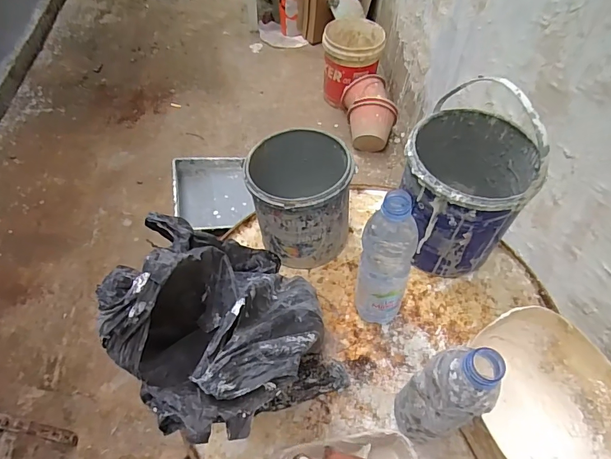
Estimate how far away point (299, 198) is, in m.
0.58
